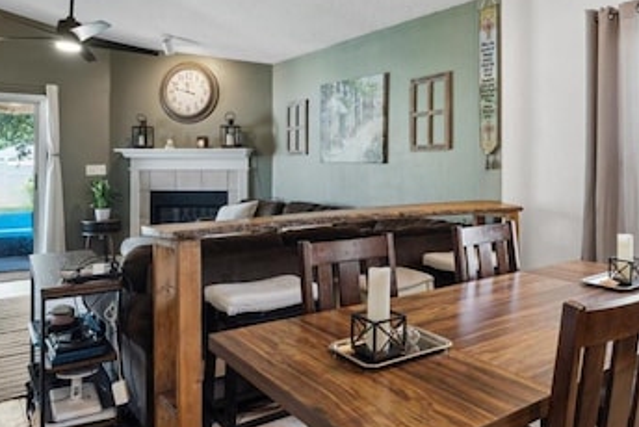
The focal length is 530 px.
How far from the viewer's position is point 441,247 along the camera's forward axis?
133 inches

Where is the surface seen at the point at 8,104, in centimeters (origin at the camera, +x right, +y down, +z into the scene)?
(-344, -126, 639)

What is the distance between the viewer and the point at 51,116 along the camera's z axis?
20.9 ft

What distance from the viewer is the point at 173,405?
261 cm

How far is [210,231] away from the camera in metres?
2.35

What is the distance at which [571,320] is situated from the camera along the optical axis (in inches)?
38.4

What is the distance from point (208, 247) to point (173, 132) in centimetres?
459

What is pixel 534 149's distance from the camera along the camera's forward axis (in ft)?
11.5

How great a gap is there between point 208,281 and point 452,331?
1478mm

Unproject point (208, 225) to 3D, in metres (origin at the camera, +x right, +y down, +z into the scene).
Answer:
(-0.47, 0.04, 2.43)

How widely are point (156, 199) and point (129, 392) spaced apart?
4185mm

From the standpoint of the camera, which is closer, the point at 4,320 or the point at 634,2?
the point at 634,2

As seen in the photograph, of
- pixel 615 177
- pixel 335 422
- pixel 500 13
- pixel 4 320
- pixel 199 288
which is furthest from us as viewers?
pixel 4 320

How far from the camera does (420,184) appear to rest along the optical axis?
446 cm

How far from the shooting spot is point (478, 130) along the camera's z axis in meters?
3.83

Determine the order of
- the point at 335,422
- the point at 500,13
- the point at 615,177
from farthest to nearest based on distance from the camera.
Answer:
the point at 500,13, the point at 615,177, the point at 335,422

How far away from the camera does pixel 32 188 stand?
6.57 metres

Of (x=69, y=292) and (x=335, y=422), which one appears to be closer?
(x=335, y=422)

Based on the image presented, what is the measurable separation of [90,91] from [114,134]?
56 cm

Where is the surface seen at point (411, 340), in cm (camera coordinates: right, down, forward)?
(27, 35, 150)

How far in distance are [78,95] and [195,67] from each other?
53.5 inches

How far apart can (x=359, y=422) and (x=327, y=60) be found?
5028 millimetres

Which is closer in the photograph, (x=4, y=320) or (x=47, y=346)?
(x=47, y=346)
